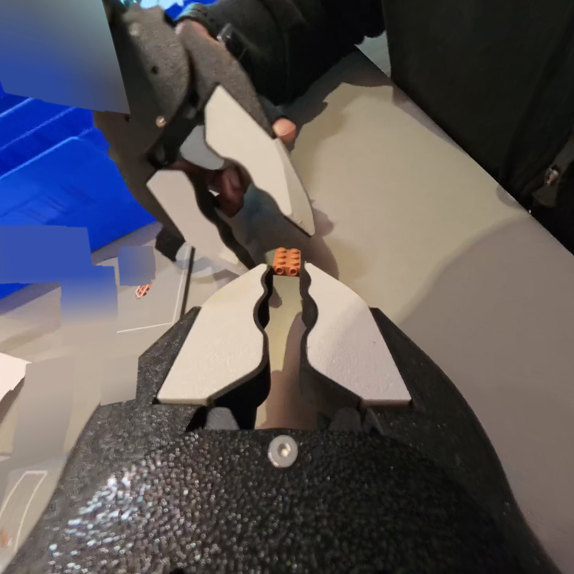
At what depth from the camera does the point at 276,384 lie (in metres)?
0.161

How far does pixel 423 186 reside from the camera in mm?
203

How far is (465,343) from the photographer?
142mm

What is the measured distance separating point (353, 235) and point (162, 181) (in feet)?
0.472

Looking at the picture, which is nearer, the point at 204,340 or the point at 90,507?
the point at 90,507

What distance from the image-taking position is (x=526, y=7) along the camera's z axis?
0.122 m

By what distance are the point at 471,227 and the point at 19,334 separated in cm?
44.0

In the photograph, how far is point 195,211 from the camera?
0.495 feet

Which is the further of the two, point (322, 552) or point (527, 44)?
point (527, 44)

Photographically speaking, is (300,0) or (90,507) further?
(300,0)

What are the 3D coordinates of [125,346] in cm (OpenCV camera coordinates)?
(-14.0, 5.1, 20.8)

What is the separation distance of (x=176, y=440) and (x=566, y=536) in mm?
164

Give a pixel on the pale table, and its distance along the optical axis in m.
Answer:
(388, 186), 0.213 m

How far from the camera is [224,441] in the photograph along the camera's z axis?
5.0cm

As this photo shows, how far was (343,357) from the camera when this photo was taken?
7.4 cm

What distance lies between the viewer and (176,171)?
5.77 inches

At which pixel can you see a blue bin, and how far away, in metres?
[46,170], 0.206 metres

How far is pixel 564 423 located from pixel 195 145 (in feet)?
0.837

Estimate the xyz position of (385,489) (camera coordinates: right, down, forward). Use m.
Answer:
(0.018, 0.037, 0.044)

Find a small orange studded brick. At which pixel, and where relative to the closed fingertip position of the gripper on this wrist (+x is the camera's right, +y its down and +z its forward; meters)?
(286, 262), offset (0.001, -0.003, -0.004)
